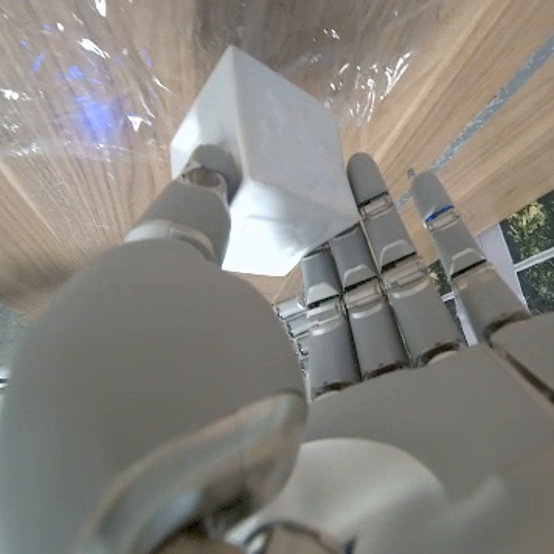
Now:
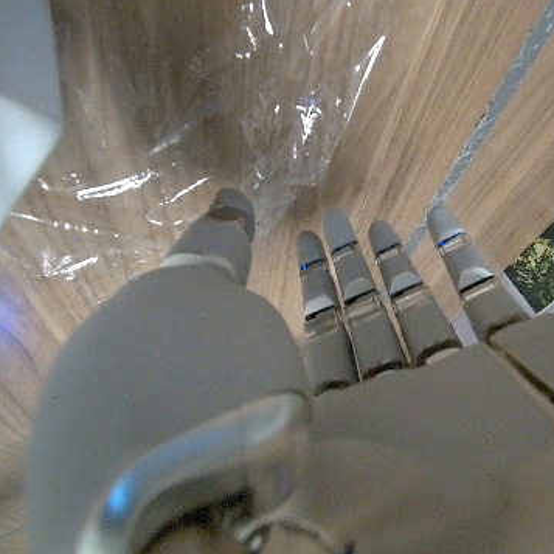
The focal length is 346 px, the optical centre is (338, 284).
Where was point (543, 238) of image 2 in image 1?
[539, 202]
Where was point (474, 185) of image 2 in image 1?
[481, 145]
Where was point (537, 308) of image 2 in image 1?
[516, 260]
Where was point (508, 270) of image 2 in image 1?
[503, 223]
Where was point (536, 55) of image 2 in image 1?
[543, 62]
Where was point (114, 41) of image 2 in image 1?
[274, 22]
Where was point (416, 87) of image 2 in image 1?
[447, 70]
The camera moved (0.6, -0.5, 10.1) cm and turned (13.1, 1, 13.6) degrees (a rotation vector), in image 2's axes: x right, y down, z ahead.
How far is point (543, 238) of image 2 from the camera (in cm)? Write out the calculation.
In image 1: (539, 202)
Lens distortion: small, but non-square pixels can throw off triangulation
Depth: about 47.0 cm
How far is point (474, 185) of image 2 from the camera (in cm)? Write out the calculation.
In image 1: (481, 145)
Lens distortion: small, but non-square pixels can throw off triangulation
Depth: about 27.6 cm
